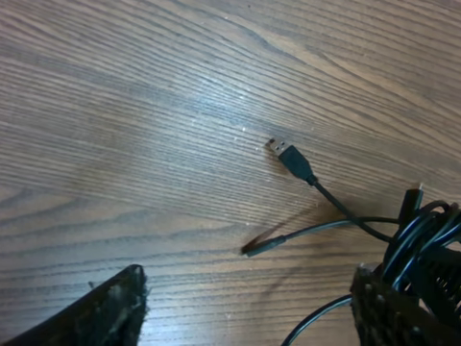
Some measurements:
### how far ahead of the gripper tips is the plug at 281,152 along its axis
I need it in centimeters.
Approx. 18.2 centimeters.

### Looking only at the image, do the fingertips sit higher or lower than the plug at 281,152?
The fingertips are lower in the image.

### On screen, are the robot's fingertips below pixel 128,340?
No.

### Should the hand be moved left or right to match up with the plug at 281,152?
For the plug at 281,152, it's right.

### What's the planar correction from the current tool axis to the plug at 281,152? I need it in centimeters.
The gripper should go 2.4 centimeters right and 3.1 centimeters down.

